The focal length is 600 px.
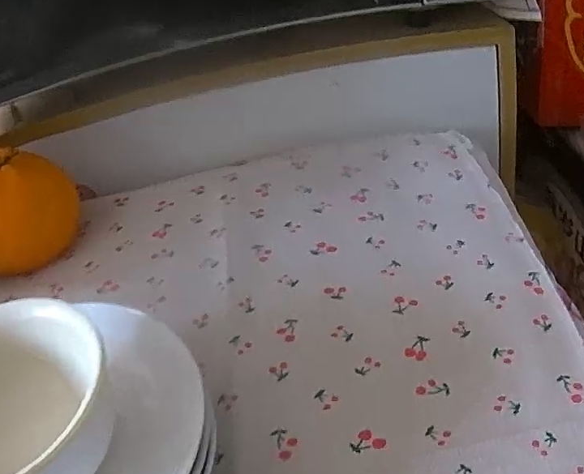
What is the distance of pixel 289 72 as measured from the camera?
0.503 meters

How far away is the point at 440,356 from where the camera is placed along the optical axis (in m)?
0.320

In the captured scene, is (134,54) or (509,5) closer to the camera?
(134,54)

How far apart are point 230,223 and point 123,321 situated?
155 mm

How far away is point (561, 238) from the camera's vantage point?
0.724 m

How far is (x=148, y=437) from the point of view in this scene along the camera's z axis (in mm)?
255

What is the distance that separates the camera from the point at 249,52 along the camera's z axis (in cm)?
51.2

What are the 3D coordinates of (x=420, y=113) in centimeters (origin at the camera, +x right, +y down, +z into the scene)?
(11.7, -11.4, 53.5)

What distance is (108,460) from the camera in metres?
0.252

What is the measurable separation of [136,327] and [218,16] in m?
0.248

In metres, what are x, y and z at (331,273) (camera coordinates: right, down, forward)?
(0.025, 0.023, 0.390)

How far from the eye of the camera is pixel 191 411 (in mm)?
256

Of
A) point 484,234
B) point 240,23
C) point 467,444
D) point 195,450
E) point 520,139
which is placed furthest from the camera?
point 520,139

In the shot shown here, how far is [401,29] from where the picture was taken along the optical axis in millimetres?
508

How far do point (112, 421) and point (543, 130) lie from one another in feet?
2.115

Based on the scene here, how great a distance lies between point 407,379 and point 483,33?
335 millimetres

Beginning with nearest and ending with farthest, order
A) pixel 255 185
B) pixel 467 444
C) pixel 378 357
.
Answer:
pixel 467 444, pixel 378 357, pixel 255 185

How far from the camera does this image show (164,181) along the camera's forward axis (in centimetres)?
52.0

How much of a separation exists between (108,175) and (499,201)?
334 mm

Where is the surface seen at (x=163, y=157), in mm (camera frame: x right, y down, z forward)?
(-112, -73, 532)

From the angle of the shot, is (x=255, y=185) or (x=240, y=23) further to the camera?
(x=255, y=185)

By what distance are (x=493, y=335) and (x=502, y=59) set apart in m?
0.296

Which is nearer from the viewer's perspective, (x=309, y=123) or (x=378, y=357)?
(x=378, y=357)
